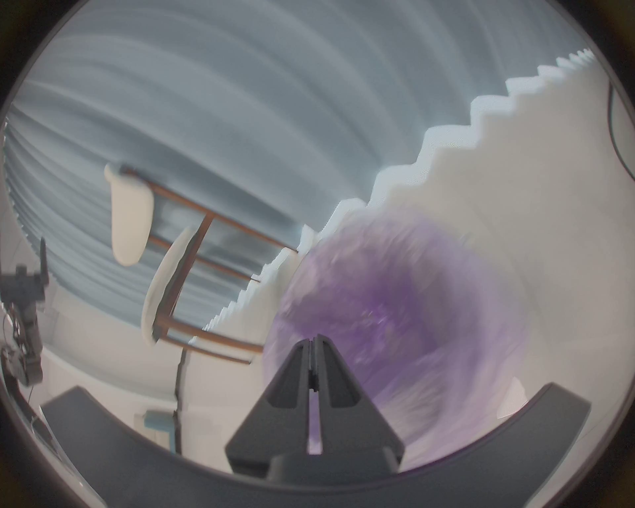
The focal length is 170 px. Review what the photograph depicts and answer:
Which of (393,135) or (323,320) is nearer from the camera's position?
(323,320)

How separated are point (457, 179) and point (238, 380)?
1178mm

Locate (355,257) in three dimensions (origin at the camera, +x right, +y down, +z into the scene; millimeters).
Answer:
(38, 2, 168)

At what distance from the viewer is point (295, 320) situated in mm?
196

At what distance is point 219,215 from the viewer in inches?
21.11

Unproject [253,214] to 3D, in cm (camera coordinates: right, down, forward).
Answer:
(-22.9, -14.6, 59.0)

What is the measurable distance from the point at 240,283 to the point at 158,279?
2.068 feet

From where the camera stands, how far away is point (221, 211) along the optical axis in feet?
1.74

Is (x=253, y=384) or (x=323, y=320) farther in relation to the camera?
(x=253, y=384)

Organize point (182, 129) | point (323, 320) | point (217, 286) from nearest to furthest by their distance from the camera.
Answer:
1. point (323, 320)
2. point (182, 129)
3. point (217, 286)

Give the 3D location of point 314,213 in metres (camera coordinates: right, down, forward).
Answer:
(-0.009, -0.144, 0.588)

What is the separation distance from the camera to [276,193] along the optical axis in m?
0.50

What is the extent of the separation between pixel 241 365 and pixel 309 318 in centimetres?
82.1

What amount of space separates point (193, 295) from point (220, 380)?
580mm

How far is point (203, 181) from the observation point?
0.47 meters

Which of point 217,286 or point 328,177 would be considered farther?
point 217,286

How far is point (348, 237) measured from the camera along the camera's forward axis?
0.579 feet

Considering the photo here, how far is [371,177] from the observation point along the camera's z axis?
1.563 feet

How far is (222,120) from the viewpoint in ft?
1.14

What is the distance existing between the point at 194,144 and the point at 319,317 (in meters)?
0.51

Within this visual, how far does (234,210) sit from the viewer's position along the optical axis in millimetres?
552

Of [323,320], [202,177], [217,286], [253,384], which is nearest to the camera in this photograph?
[323,320]

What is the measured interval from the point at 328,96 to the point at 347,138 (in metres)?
0.12
